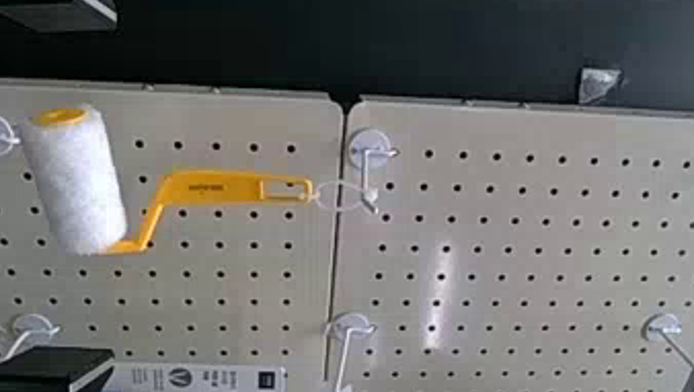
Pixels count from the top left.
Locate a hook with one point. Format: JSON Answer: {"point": [366, 150]}
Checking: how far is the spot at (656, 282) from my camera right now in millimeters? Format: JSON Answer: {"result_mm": 443}
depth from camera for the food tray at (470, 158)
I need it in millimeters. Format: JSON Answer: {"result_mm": null}
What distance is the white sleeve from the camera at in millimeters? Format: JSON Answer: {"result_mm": 235}
